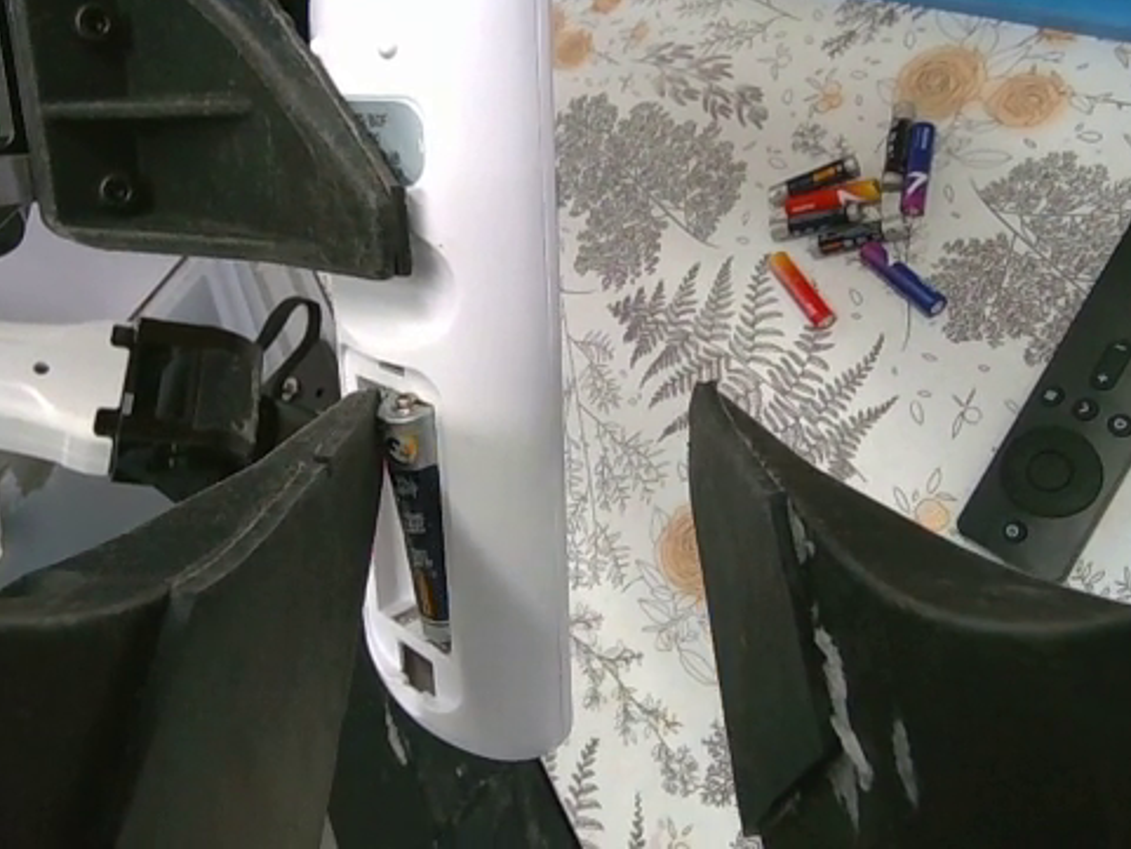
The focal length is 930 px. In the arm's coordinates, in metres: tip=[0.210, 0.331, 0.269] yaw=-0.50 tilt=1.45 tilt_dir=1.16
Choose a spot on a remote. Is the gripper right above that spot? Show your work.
Remote: pixel (1122, 356)
Where the gripper would land: (537, 413)
Error right in the image ≈ 0.079 m
Error up in the image ≈ 0.087 m
Image right, in the arm's axes = (cos(yaw), sin(yaw)) = (cos(-0.50), sin(-0.50)) = (0.878, -0.479)
Image up, in the arm's axes = (-sin(yaw), cos(yaw)) = (0.479, 0.878)
Move = error right · image right + error up · image up = 0.079 · (0.878, -0.479) + 0.087 · (0.479, 0.878) = (0.111, 0.039) m
New position = tip + move = (0.210, 0.331) + (0.111, 0.039) = (0.321, 0.370) m
Length of the move = √(0.111² + 0.039²) = 0.118 m
Lined up (within 0.02 m)? 0.118 ≥ 0.02, so no
